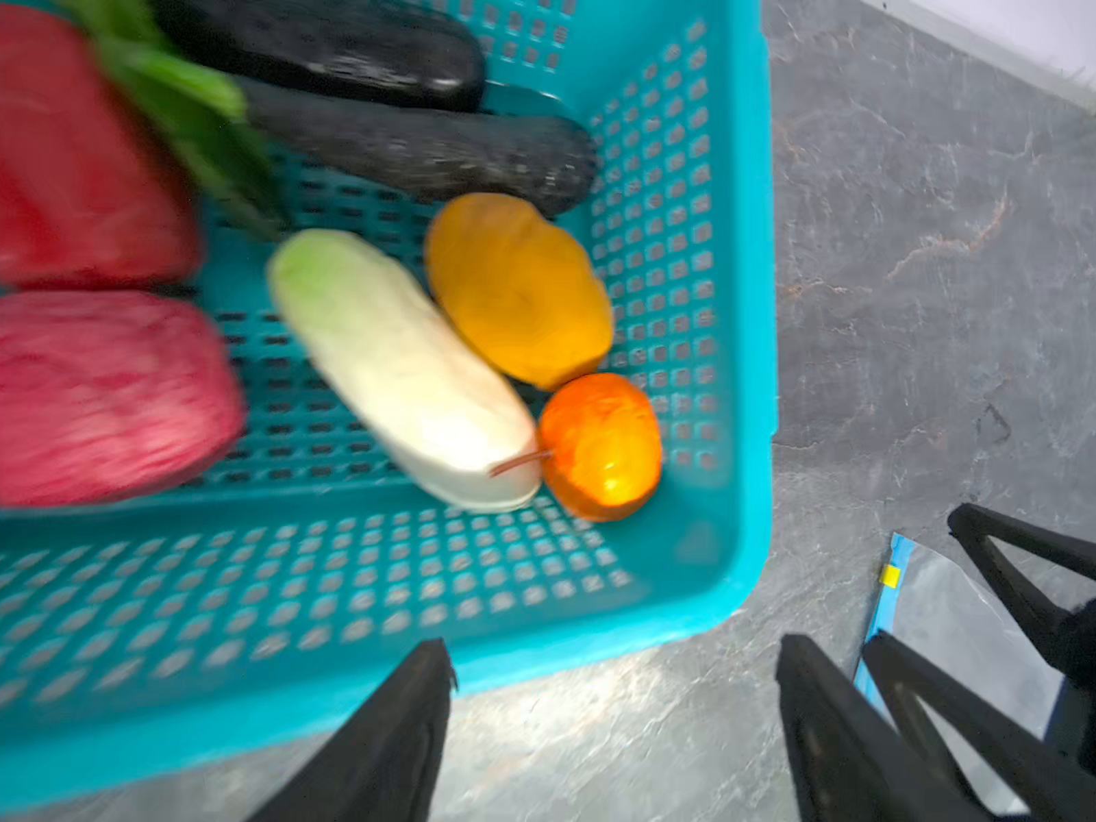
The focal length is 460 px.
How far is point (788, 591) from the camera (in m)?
0.31
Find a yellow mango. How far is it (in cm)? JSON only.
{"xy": [517, 289], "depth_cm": 17.9}
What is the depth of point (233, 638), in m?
0.13
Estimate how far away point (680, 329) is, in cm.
19.4
